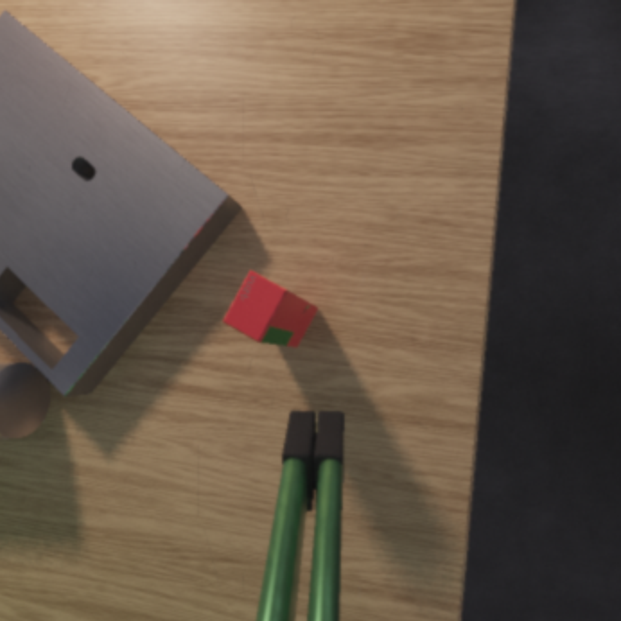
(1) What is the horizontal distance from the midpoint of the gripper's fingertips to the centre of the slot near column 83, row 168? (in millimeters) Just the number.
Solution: 214
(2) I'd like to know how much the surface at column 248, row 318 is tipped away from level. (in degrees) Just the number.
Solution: 0
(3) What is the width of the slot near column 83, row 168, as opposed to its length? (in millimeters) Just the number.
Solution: 10
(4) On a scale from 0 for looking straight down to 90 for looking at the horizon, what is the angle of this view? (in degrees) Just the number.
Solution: 14
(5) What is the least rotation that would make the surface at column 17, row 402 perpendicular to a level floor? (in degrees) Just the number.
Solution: 0
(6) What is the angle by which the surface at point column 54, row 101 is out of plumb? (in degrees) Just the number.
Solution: 90
